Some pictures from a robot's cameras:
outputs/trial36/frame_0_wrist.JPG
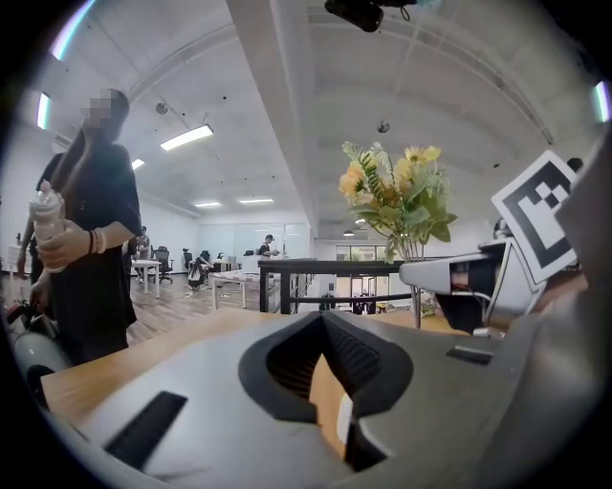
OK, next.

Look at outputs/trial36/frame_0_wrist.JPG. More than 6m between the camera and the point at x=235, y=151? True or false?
false
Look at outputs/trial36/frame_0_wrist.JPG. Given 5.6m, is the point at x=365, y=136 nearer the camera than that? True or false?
true
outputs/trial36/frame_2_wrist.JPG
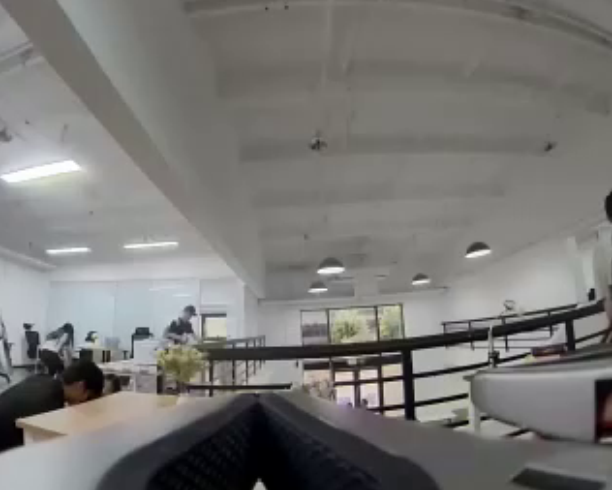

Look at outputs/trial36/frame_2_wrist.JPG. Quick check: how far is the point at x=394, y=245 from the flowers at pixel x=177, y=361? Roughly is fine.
around 6.6m
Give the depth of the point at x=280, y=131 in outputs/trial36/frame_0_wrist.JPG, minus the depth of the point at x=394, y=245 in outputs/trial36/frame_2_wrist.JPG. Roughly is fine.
-5.9m
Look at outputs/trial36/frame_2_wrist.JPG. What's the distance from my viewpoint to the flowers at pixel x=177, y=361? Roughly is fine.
around 0.9m
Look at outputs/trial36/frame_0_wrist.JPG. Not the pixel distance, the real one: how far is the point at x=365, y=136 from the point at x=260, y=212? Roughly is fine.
around 4.0m
